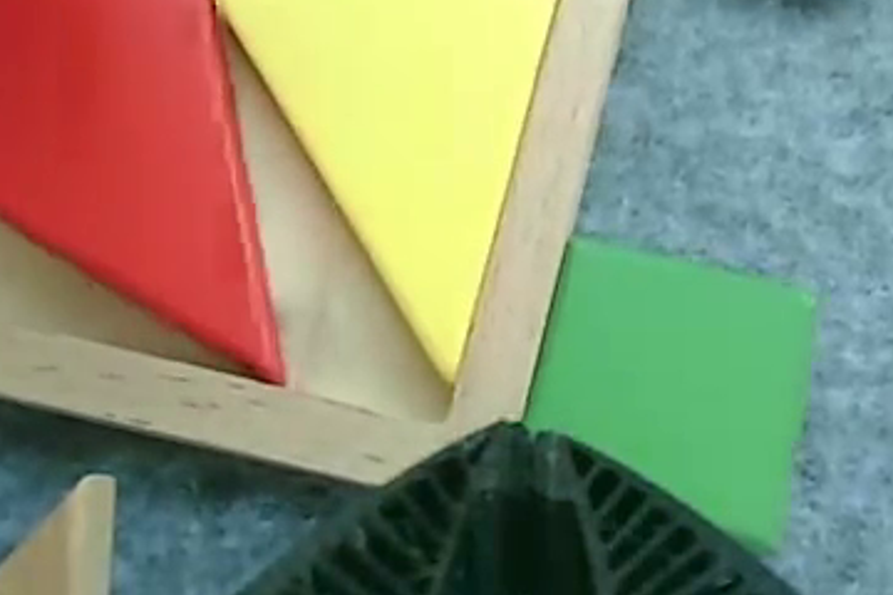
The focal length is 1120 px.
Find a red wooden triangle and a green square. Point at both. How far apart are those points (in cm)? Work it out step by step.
Red wooden triangle: pixel (63, 88), depth ≈ 15.3 cm
Green square: pixel (675, 360), depth ≈ 15.0 cm
Difference in the image plane ≈ 9.1 cm
Depth difference = 15.3 - 15.0 = 0.3 cm
Distance = √(difference in the image plane² + depth difference²) = √(9.1² + 0.3²) = 9.1 cm
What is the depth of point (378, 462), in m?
0.144
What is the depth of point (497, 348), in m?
0.149
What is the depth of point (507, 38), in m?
0.163
